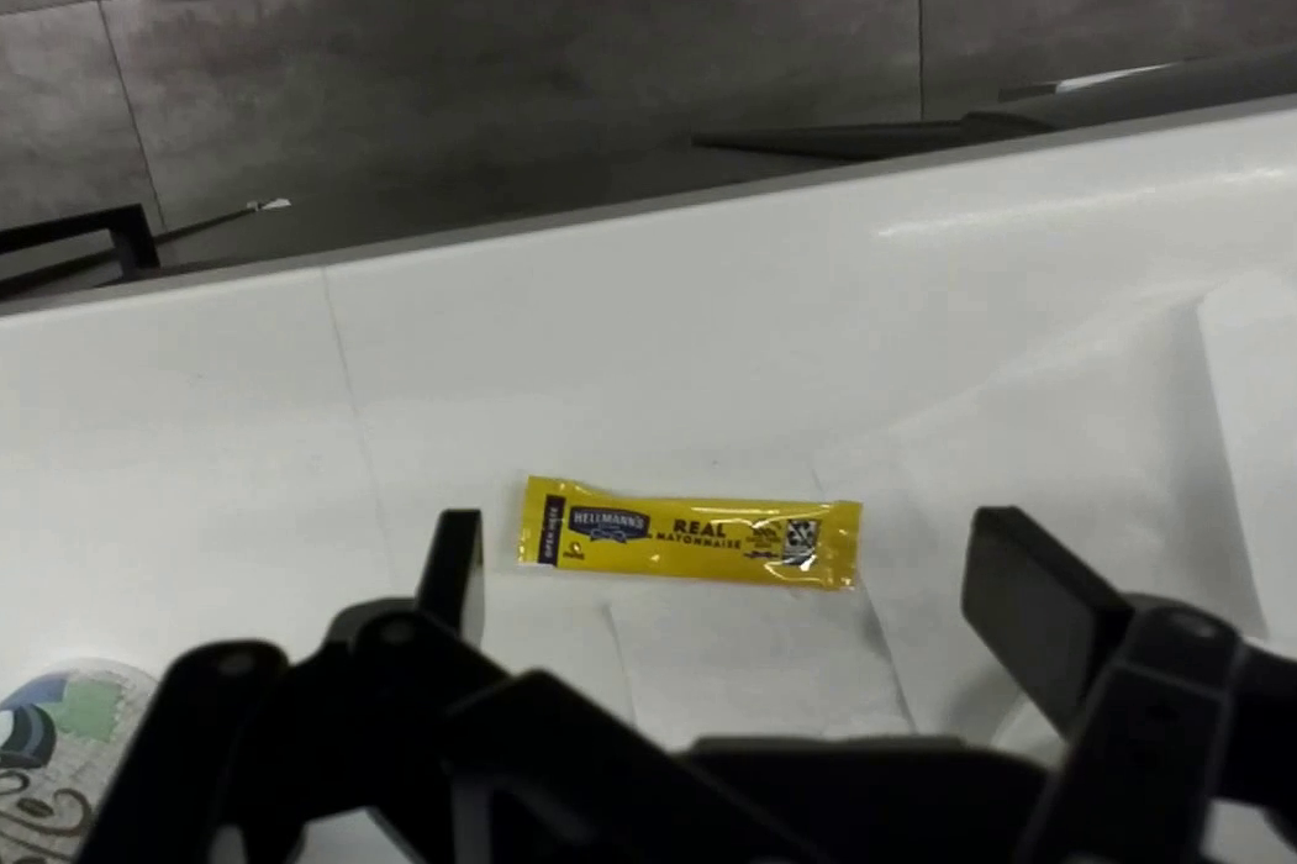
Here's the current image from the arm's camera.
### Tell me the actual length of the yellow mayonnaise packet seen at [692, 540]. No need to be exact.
0.11 m

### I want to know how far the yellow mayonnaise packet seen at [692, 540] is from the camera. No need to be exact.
0.29 m

